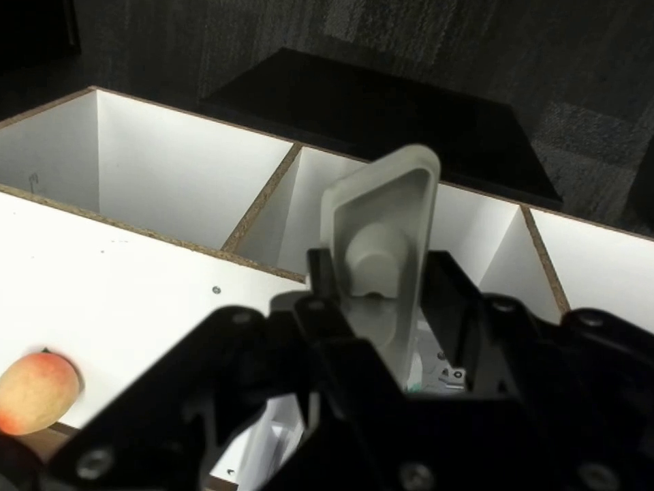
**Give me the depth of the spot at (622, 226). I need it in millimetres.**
~1136 millimetres

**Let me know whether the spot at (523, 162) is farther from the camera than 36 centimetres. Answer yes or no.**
yes

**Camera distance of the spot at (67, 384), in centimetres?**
~47.8 centimetres

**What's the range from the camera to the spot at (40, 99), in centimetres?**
~124.3 centimetres

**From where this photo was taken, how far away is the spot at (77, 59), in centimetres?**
~117.2 centimetres

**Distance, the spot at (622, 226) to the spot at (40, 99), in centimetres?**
~142.2 centimetres

